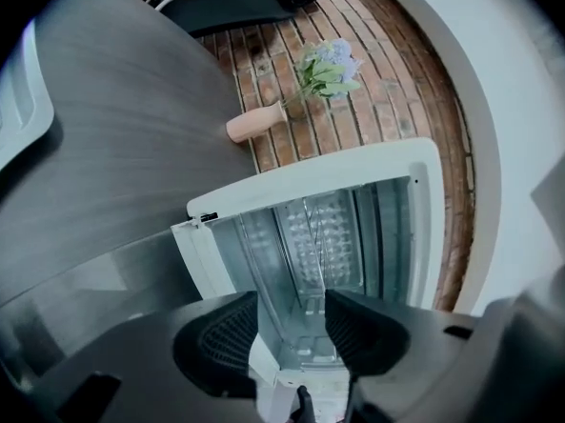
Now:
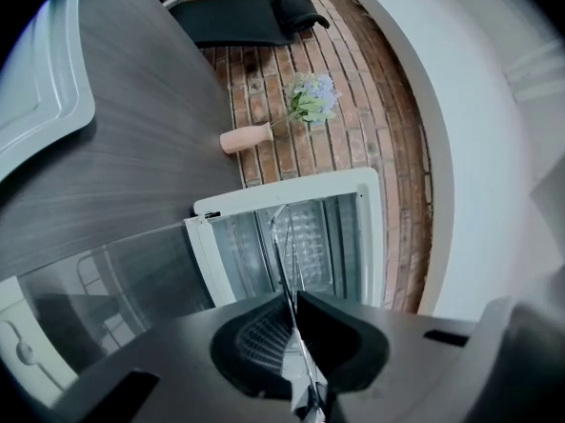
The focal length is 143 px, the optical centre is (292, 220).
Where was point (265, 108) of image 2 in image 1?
[276, 88]
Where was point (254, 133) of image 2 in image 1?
[265, 116]
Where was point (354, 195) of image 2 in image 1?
[405, 181]
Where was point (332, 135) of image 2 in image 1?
[357, 112]
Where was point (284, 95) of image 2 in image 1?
[296, 72]
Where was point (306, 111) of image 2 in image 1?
[323, 84]
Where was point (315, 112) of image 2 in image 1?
[335, 83]
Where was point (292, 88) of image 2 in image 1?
[304, 58]
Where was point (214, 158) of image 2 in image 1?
[222, 149]
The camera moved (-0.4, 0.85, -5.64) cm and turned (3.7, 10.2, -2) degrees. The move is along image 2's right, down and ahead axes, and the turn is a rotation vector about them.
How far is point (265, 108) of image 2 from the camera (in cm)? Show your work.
Match in image 1: (276, 88)
Lens distortion: too large to triangulate
Depth by eye: about 40.0 cm
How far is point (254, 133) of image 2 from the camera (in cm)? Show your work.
Match in image 1: (265, 116)
Lens distortion: too large to triangulate
Depth by eye: about 31.9 cm
